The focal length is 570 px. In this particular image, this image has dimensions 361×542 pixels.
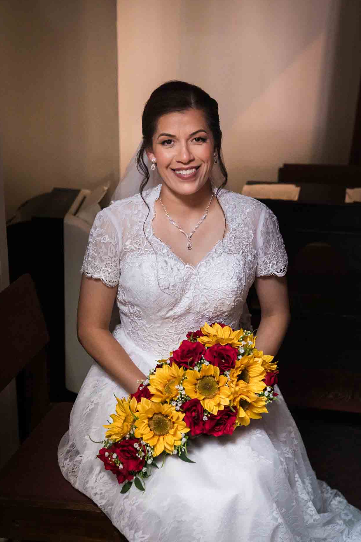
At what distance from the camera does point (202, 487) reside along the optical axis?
55.6 inches

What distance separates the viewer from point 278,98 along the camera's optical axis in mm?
5064

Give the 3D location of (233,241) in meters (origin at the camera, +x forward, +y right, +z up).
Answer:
(1.80, 0.17, 0.09)

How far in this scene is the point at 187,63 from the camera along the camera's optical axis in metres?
4.90

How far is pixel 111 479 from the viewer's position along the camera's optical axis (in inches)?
61.1

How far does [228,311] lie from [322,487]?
72 centimetres

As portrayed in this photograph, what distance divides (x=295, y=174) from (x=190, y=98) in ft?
10.2

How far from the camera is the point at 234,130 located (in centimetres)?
511

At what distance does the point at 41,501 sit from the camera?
61.5 inches

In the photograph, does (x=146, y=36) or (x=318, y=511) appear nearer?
(x=318, y=511)

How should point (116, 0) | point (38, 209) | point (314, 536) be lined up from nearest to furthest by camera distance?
point (314, 536)
point (38, 209)
point (116, 0)

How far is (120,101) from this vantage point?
4.73m

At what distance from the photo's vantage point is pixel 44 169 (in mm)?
3467

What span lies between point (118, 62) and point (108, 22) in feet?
1.28

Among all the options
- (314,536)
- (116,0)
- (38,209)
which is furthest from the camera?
(116,0)

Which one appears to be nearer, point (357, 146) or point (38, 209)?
point (38, 209)

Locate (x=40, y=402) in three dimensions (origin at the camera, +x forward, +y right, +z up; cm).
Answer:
(202, -49, -46)

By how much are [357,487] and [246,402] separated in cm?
120

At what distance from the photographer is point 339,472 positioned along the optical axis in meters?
2.45

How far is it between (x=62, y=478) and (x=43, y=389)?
41cm

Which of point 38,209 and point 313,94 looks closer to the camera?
point 38,209

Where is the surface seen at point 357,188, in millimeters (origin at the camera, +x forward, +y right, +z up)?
(3984, 1233, 576)

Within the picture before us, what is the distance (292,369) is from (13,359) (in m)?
1.68
